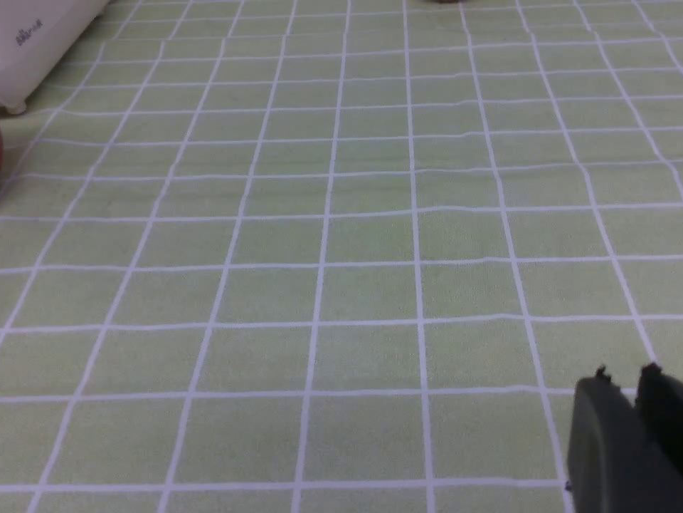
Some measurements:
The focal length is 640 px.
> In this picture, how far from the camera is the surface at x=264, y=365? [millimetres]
285 millimetres
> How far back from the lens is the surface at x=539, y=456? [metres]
0.246 metres
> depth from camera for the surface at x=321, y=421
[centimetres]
26.5 centimetres
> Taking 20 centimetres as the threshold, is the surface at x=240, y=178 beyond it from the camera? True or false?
True
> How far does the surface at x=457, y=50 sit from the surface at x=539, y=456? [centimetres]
35.0 centimetres
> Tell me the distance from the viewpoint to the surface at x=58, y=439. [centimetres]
27.0 centimetres
